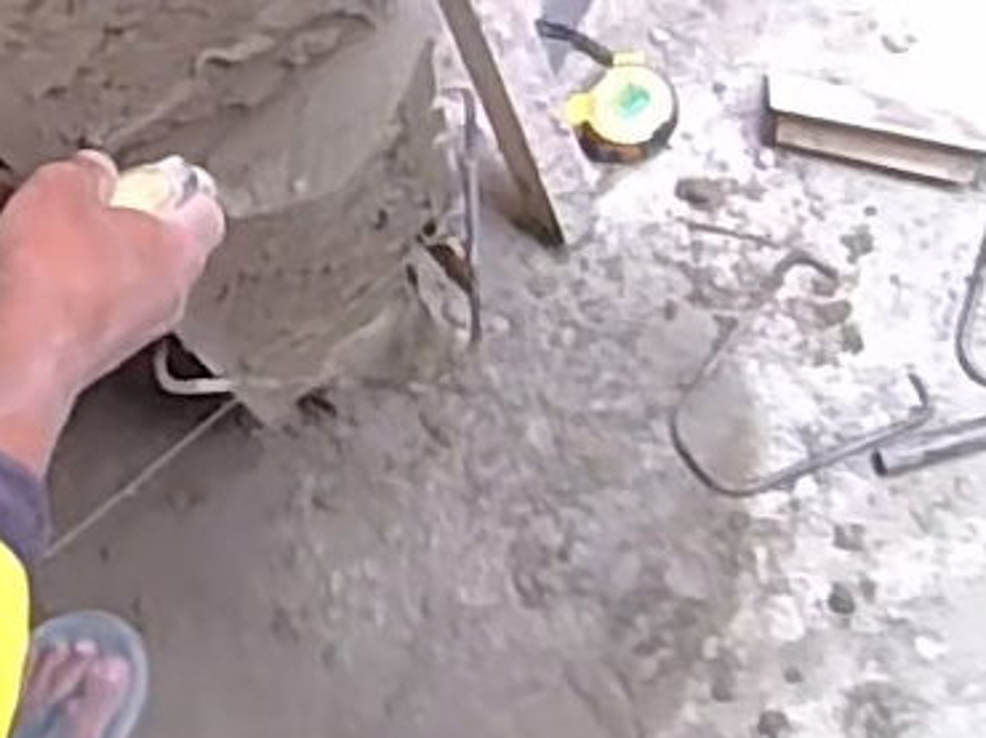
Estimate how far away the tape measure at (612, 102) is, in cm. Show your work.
Opposite edges: (566, 24), (615, 164)
Real size: about 12.3 cm
Size in the image = sqrt((615 - 566)^2 + (164 - 24)^2) = 148 px
Focal length: about 1550 px
Depth = focal length * real size / size in the image = 1550 * 12.3 / 148 = 128.8 cm
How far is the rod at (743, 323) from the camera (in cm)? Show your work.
Opposite edges: (668, 409), (835, 274)
Real size: about 16.9 cm
Size in the image = sqrt((835 - 668)^2 + (409 - 274)^2) = 215 px
Depth = focal length * real size / size in the image = 1550 * 16.9 / 215 = 121.8 cm
